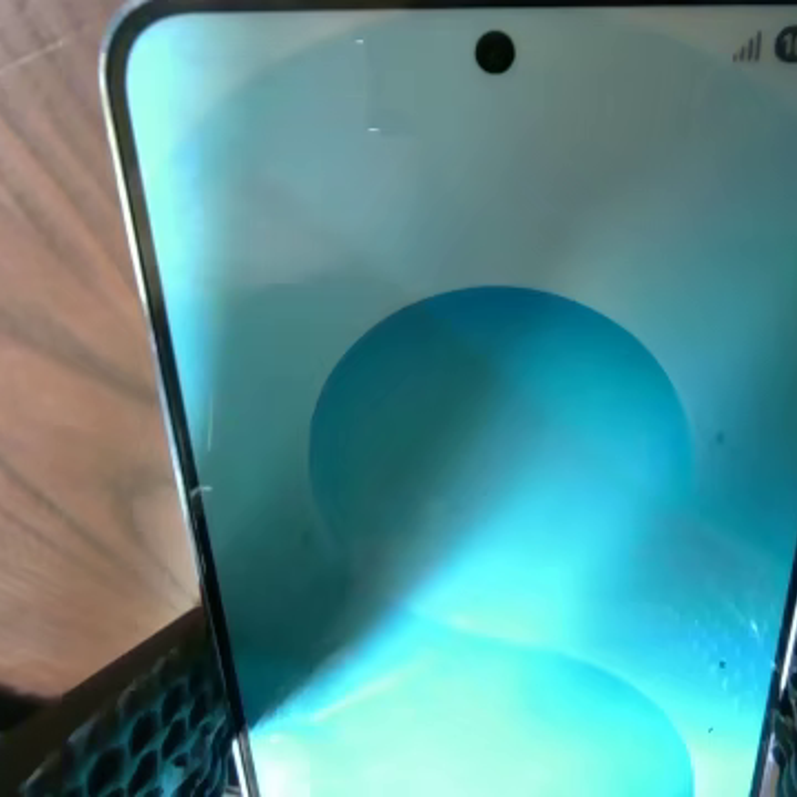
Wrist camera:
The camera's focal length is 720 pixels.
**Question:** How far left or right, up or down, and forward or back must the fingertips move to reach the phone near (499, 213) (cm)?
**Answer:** right 0.2, up 5.8 and back 0.3

